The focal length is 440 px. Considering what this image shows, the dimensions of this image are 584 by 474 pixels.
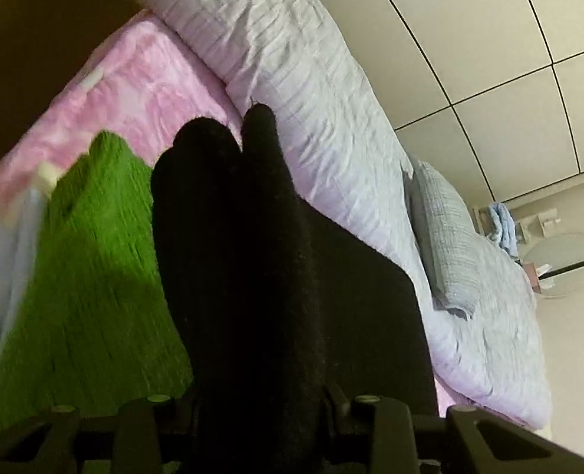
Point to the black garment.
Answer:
(232,262)

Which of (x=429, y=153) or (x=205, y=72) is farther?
(x=429, y=153)

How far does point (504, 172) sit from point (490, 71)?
671mm

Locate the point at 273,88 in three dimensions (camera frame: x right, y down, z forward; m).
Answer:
(-0.027, -0.231, 0.661)

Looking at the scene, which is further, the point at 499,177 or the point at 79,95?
the point at 499,177

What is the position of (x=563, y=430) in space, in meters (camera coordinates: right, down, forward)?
(1.296, 0.871, 1.649)

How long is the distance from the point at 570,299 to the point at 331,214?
6.285 ft

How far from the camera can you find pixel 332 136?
2.427 feet

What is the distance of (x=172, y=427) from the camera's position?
0.284 ft

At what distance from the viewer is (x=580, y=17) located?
154.8 cm

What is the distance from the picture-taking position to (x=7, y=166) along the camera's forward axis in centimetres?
35.2

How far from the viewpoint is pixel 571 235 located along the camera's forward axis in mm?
2218

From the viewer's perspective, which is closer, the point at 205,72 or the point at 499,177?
the point at 205,72

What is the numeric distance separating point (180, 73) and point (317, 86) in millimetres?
238

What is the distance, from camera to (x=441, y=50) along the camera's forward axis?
1814 millimetres

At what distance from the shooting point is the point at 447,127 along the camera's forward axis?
213.3 cm

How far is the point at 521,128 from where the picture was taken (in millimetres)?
2064

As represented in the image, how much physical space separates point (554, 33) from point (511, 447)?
2.209m
